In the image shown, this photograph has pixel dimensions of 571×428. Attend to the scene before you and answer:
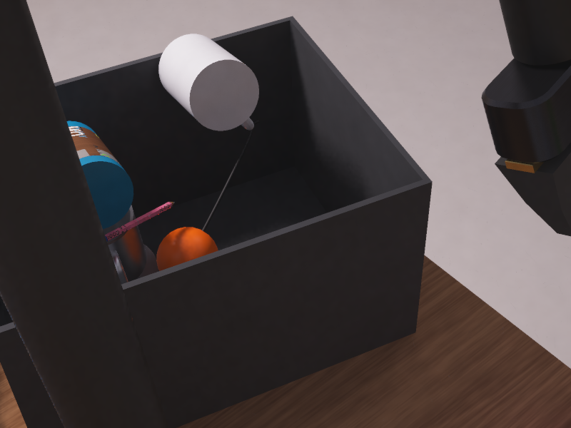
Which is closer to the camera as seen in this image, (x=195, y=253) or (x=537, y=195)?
(x=537, y=195)

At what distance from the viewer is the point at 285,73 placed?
108.2cm

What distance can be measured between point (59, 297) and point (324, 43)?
6.689 ft

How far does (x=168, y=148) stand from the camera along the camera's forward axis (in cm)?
107.9

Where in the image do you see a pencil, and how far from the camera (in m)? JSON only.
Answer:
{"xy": [138, 220], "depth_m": 0.918}

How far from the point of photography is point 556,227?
59.7cm

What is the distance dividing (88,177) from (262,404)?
11.39 inches

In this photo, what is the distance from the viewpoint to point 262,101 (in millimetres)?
1094

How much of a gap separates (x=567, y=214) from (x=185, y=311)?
364 mm

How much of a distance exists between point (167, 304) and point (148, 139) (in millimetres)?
310

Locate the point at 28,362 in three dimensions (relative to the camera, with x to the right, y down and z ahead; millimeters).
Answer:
(-212, 122, 773)

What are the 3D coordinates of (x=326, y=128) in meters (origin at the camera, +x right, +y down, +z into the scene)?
(0.045, -0.095, 1.036)

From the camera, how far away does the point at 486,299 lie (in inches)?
72.70

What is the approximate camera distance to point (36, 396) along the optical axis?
805mm

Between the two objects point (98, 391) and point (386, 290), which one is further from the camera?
point (386, 290)

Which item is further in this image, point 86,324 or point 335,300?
point 335,300

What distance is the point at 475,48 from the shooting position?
244.1 centimetres

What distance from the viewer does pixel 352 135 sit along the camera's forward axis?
0.970 meters
